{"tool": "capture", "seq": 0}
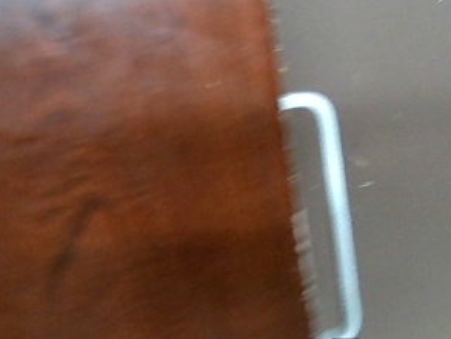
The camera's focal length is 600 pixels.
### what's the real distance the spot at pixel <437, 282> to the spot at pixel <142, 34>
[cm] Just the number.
39.9

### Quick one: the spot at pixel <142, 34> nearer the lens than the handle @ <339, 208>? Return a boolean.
True

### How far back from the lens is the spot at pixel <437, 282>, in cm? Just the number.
55.7

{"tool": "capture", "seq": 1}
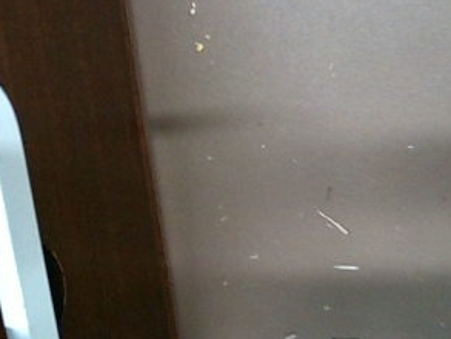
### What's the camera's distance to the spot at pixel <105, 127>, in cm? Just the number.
25.6

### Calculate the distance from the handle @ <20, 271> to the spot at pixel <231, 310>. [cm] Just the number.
17.4

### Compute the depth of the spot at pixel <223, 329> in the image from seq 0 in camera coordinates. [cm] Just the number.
31.9

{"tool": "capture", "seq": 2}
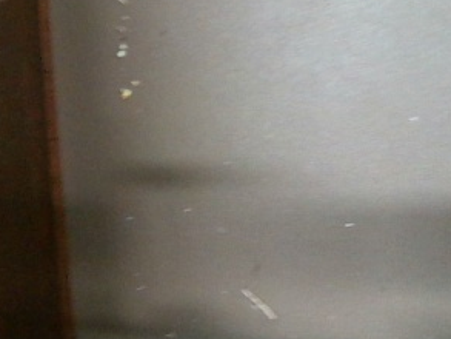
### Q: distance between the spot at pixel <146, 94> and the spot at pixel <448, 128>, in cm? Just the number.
11.8

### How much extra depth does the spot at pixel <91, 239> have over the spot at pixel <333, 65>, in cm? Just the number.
4.2

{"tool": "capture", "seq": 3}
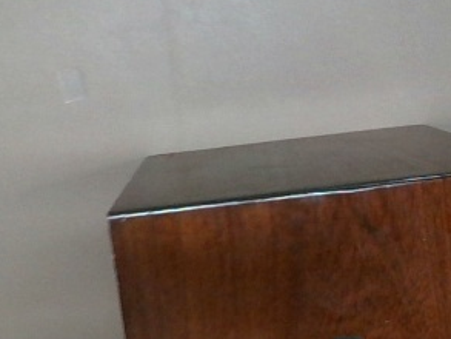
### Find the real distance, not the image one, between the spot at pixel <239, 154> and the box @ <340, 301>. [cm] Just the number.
17.9

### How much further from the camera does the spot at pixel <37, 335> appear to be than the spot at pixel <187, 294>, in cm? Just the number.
22.5

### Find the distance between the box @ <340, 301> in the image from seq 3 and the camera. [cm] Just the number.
36.3

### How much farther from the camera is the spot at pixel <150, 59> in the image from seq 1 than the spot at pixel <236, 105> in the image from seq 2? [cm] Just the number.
5.2

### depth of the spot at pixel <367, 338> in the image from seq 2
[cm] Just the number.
23.5

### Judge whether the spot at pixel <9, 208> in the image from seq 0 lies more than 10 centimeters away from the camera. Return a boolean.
True

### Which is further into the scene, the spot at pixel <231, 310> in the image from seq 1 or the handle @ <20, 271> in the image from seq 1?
spot at pixel <231, 310> in the image from seq 1

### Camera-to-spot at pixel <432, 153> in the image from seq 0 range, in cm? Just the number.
52.4

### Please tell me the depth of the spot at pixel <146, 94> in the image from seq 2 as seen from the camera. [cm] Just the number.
24.8

